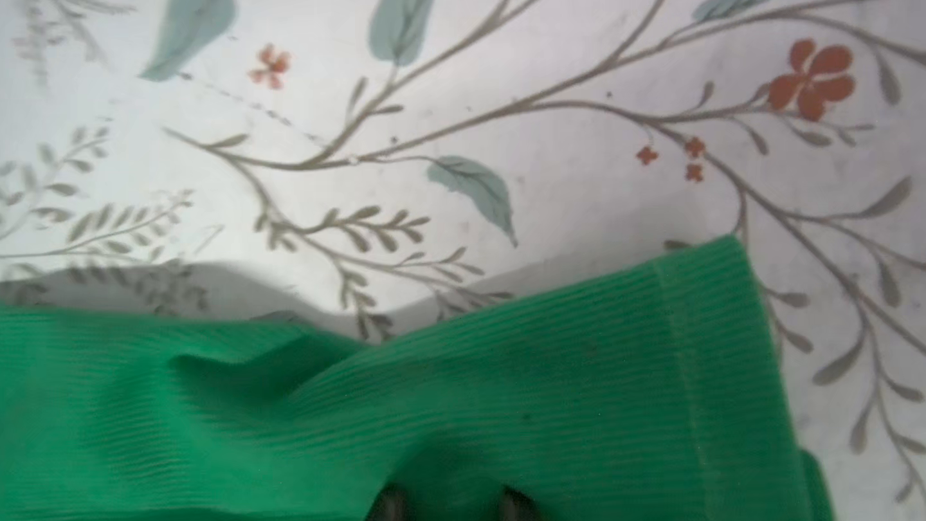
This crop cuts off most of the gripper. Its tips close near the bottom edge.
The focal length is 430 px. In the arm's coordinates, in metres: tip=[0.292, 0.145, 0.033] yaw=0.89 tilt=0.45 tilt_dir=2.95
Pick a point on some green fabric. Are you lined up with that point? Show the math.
Green fabric: pixel (112, 484)
Going straight down, the gripper lands at: (453, 504)
Error right in the image ≈ -0.094 m
Error up in the image ≈ -0.006 m, ignoring height (the point only appears above the landing spot because of the viewpoint)
Image right, in the arm's axes = (cos(yaw), sin(yaw)) = (cos(0.89), sin(0.89)) = (0.629, 0.777)
Image up, in the arm's axes = (-sin(yaw), cos(yaw)) = (-0.777, 0.629)
Move = error right * image right + error up * image up = -0.094 * (0.629, 0.777) + (-0.006) * (-0.777, 0.629) = (-0.054, -0.077) m
Goal = tip + move = (0.292, 0.145) + (-0.054, -0.077) = (0.238, 0.068) m
Distance to move = sqrt((-0.054)^2 + (-0.077)^2) = 0.094 m
Lined up (within 0.02 m)? 0.094 >= 0.02, so no
